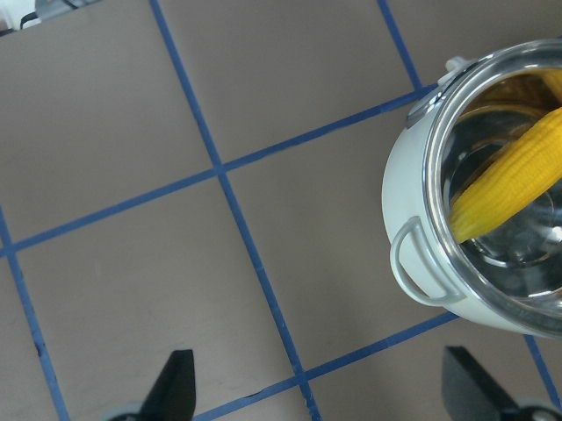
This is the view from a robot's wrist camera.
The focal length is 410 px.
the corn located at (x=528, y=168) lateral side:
right
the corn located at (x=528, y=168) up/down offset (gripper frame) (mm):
74 up
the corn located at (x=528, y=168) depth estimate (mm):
355
